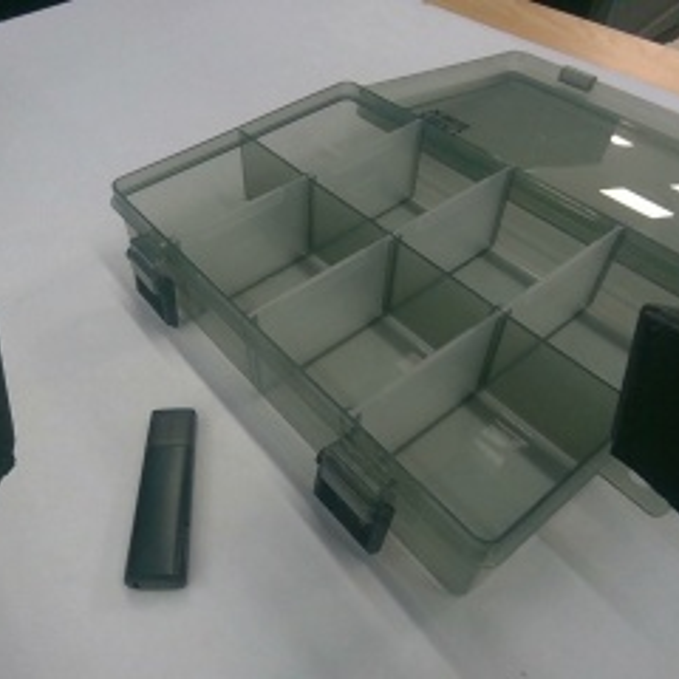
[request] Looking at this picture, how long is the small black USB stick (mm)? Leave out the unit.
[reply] 61
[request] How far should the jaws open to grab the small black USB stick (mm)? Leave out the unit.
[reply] 17
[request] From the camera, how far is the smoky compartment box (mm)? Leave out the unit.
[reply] 243
